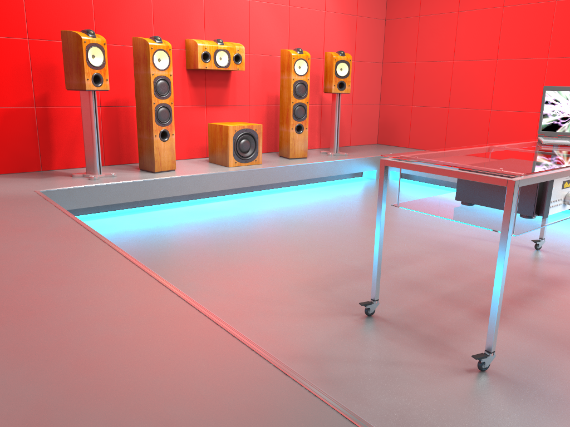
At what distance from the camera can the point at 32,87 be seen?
3772mm

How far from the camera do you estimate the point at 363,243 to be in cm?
309

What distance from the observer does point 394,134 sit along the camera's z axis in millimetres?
6127

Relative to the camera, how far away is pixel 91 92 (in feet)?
11.7

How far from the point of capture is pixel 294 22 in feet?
16.9

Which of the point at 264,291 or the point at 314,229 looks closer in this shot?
the point at 264,291

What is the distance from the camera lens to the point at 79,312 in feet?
5.04

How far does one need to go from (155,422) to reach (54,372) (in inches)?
13.5

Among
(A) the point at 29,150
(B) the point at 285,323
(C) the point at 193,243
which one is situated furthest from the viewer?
(A) the point at 29,150

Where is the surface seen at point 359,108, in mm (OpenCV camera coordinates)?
(907, -1287, 6025)

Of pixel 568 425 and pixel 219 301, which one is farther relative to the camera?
pixel 219 301

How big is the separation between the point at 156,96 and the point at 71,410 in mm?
3096

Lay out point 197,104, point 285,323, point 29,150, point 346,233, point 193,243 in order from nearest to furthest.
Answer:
point 285,323
point 193,243
point 346,233
point 29,150
point 197,104

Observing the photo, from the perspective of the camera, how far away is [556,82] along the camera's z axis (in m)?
4.58

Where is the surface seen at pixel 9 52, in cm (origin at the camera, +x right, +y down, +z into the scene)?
(-203, -119, 364)

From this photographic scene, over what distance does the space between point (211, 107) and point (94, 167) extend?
1.45 meters

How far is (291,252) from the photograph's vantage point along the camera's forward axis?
290 centimetres

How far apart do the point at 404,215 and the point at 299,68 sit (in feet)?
6.02

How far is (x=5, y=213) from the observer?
267cm

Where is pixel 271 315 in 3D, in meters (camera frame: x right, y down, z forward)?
(-0.06, 0.43, 2.10)

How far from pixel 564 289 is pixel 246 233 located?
1848 mm

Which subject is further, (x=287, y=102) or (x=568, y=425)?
(x=287, y=102)

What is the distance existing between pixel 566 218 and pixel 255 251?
1627 mm
